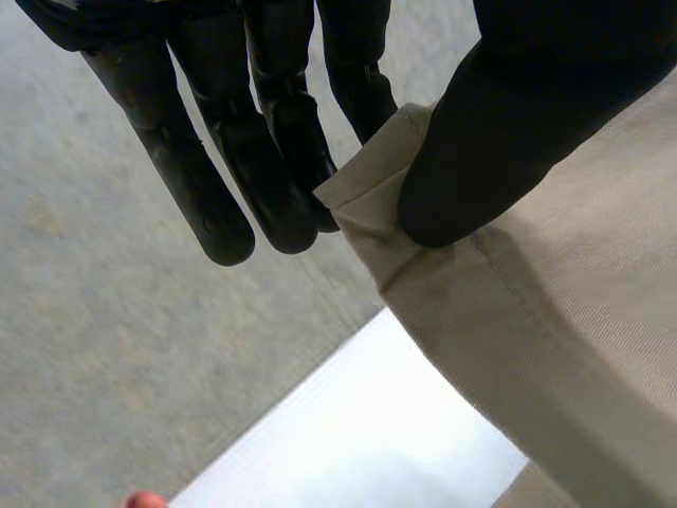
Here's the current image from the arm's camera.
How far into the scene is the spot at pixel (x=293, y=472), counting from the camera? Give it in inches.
Roughly 18.5 in.
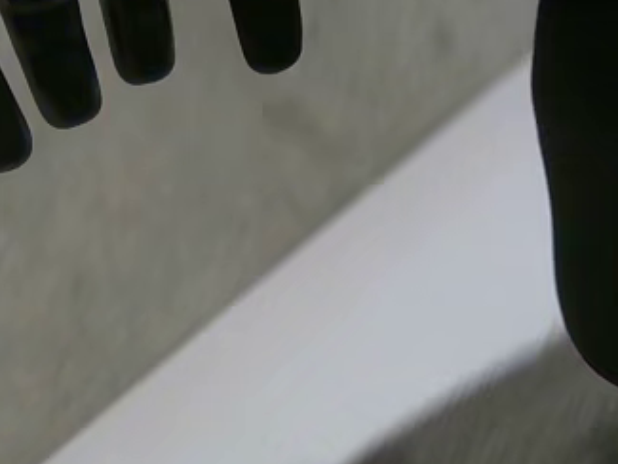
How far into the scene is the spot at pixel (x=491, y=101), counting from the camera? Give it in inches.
Roughly 29.1 in.
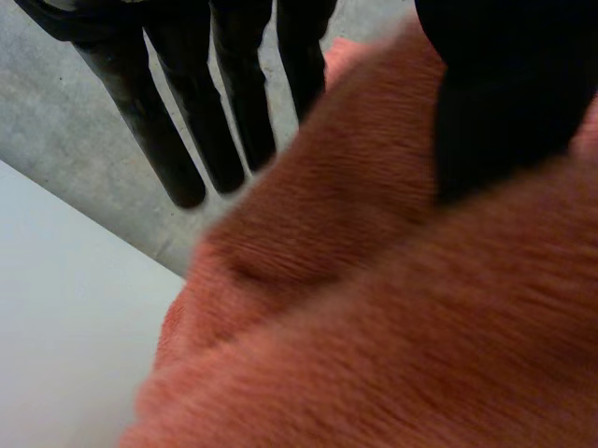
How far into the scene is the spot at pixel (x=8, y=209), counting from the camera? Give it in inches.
Roughly 14.5 in.
